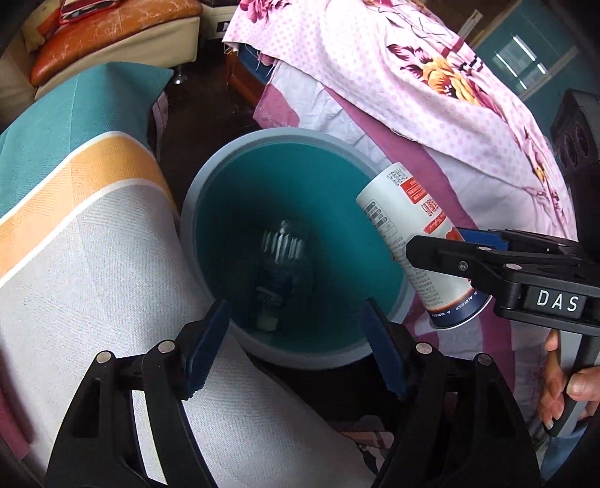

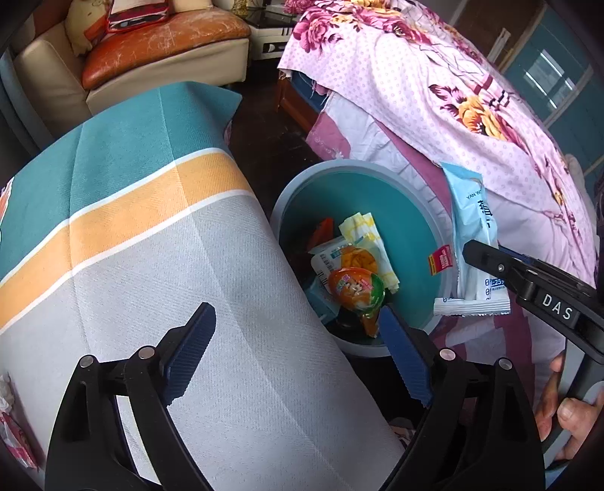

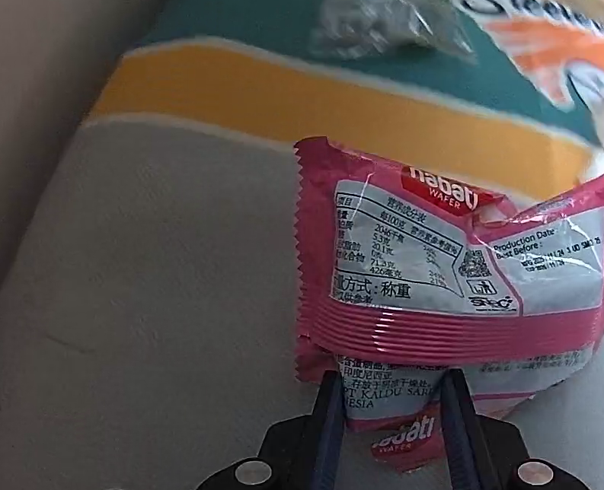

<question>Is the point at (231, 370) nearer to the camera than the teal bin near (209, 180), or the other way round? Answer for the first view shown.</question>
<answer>The point at (231, 370).</answer>
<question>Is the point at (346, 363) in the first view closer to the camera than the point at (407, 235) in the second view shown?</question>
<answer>Yes.</answer>
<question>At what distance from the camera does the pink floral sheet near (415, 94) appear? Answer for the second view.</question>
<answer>About 0.251 m.</answer>
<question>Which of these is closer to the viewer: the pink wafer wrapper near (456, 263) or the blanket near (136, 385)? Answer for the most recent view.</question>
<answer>The pink wafer wrapper.</answer>
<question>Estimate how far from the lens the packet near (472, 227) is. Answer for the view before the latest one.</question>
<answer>About 0.137 m.</answer>
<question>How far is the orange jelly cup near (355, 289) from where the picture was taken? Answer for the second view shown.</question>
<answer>About 0.250 m.</answer>
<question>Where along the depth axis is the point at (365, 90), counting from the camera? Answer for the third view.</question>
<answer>About 0.208 m.</answer>
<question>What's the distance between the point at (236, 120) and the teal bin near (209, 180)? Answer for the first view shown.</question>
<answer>About 0.727 m.</answer>
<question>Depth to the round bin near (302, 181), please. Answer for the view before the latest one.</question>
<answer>About 0.249 m.</answer>
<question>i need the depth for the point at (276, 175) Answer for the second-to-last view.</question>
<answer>About 0.823 m.</answer>
